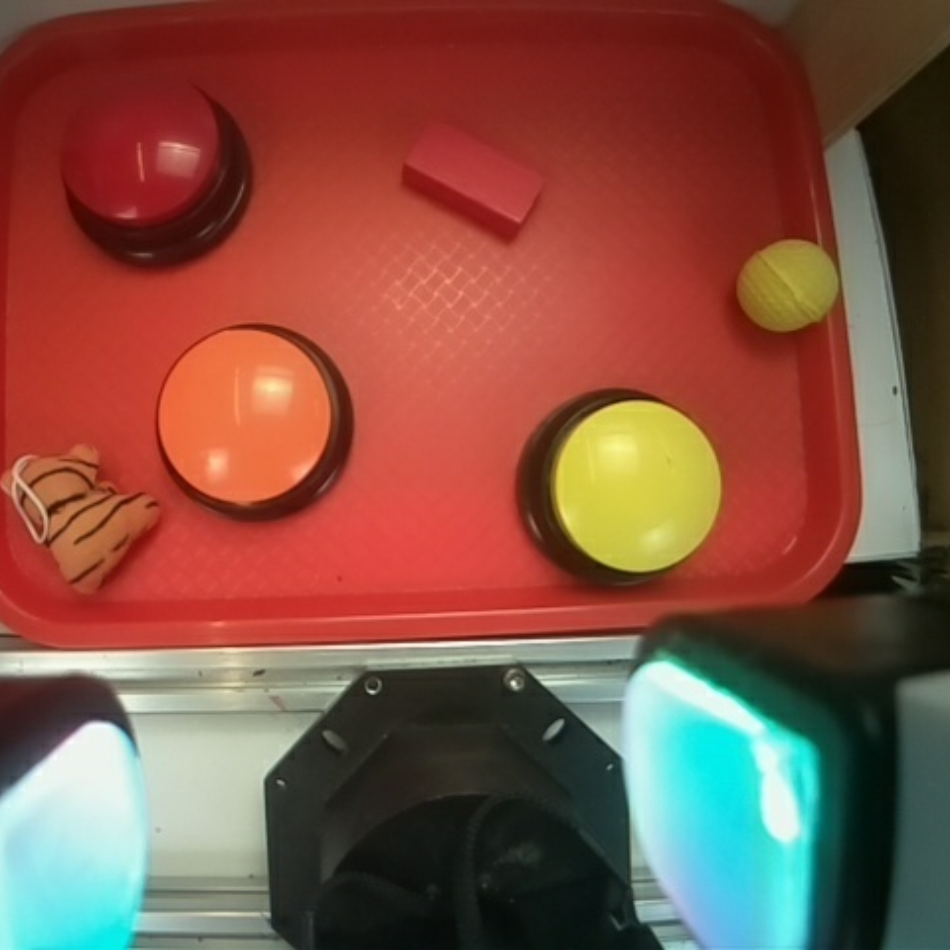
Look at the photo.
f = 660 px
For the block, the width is 3 cm.
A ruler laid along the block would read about 6 cm.
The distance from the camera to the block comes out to 29 cm.
